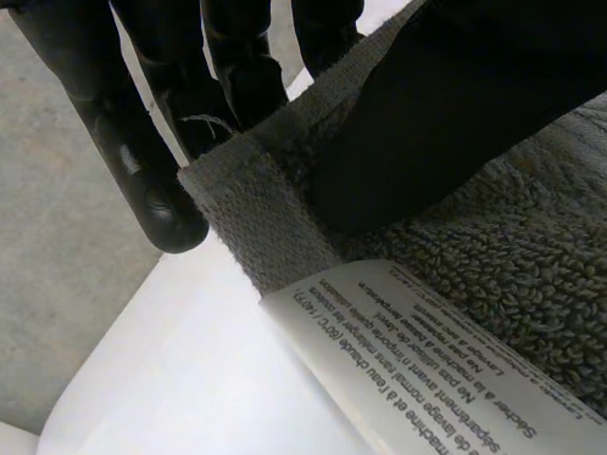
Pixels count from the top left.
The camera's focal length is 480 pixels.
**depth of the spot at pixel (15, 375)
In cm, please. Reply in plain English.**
The distance from the camera to the spot at pixel (15, 375) is 49 cm.

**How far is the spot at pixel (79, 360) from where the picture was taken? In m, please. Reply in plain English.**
Measured from the camera, the spot at pixel (79, 360) is 0.51 m away.

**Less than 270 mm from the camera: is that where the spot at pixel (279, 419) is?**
yes

